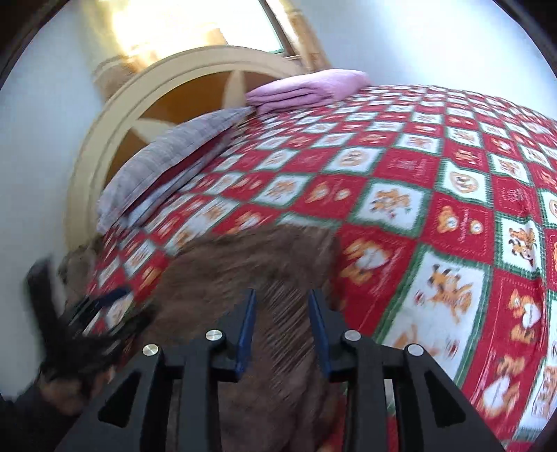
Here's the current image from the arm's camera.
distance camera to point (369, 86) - 87.8 centimetres.
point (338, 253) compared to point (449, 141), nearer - Point (338, 253).
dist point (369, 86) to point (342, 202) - 108.3 centimetres.
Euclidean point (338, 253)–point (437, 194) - 15.9 centimetres.
